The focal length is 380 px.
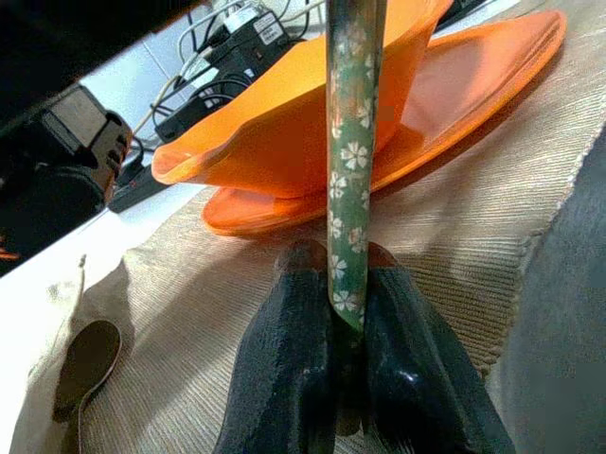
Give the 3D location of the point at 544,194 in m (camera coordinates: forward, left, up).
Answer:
(0.107, -0.069, 0.008)

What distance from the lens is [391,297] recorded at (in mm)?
66

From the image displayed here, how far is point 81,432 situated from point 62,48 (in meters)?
0.14

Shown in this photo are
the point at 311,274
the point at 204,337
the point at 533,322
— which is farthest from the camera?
the point at 204,337

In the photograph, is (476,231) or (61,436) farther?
(61,436)

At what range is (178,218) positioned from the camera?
0.31 meters

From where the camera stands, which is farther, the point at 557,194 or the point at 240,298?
the point at 240,298

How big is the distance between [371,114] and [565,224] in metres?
0.08

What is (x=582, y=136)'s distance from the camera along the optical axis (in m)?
0.12

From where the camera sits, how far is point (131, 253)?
11.84 inches

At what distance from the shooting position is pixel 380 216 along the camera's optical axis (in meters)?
0.15

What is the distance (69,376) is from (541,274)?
199 millimetres

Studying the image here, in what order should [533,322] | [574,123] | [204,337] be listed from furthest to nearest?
[204,337]
[574,123]
[533,322]

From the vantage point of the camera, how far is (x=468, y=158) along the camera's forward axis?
14.5 centimetres

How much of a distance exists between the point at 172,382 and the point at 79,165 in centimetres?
8.2

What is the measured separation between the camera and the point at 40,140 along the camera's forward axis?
9.0 centimetres

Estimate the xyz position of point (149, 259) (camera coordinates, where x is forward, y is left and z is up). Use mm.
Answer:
(263, 106, -26)

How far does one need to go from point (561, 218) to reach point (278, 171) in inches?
4.07

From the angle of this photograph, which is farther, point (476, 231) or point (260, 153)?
point (260, 153)

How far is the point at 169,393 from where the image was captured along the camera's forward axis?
13.1cm

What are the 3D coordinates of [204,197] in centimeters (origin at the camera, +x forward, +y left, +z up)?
(32.0, 8.2, 2.1)

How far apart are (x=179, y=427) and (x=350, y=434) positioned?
0.07 meters

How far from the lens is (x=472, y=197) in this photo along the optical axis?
124 millimetres
